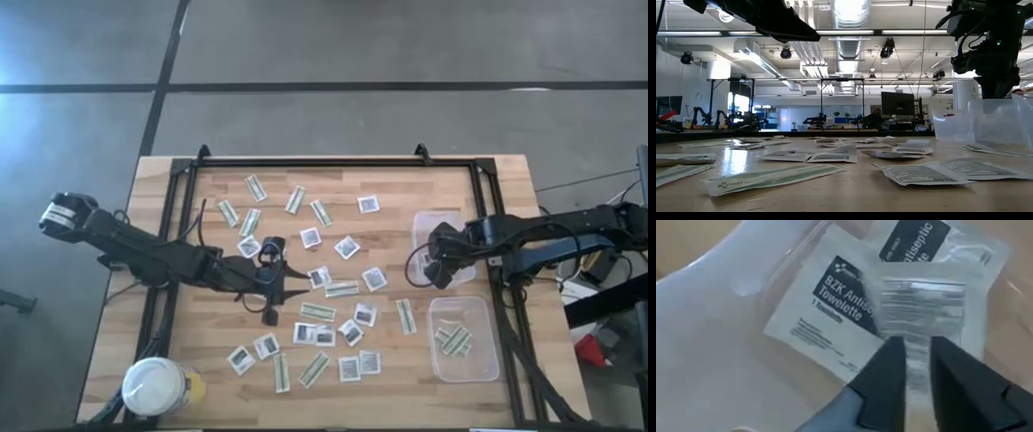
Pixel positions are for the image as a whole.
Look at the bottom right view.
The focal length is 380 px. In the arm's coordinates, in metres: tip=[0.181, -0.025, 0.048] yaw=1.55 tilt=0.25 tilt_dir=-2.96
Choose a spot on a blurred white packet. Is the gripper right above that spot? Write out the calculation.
Blurred white packet: at (926, 301)
Going straight down, the gripper lands at: (921, 323)
Error right in the picture ≈ 0.002 m
Error up in the picture ≈ 0.009 m
Picture right, in the arm's axes = (cos(yaw), sin(yaw)) = (cos(1.55), sin(1.55)) = (0.021, 1.000)
Picture up, in the arm's axes = (-sin(yaw), cos(yaw)) = (-1.000, 0.021)
Move = error right * picture right + error up * picture up = 0.002 * (0.021, 1.000) + 0.009 * (-1.000, 0.021) = (-0.009, 0.002) m
Goal = tip + move = (0.181, -0.025) + (-0.009, 0.002) = (0.172, -0.023) m
Distance to move = sqrt((-0.009)^2 + 0.002^2) = 0.009 m
Lined up (within 0.02 m)? 0.009 < 0.02, so yes
